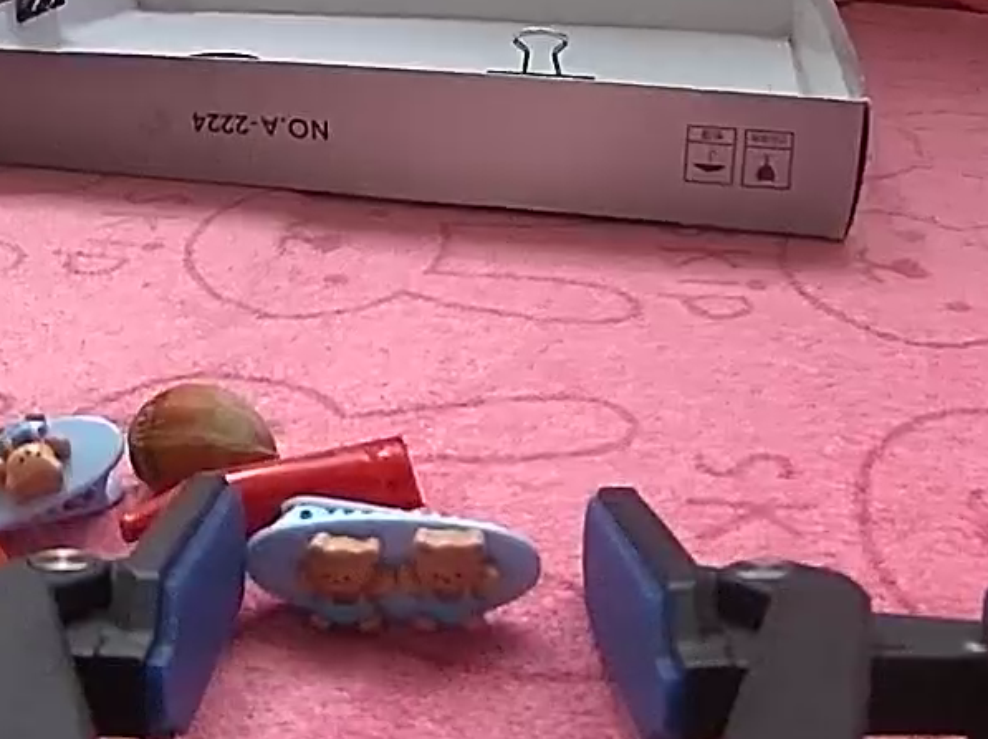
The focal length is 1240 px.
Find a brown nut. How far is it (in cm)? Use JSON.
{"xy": [192, 430], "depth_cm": 18.6}
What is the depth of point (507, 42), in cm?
48.0
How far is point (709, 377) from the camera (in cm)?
23.0
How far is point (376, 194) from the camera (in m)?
0.317
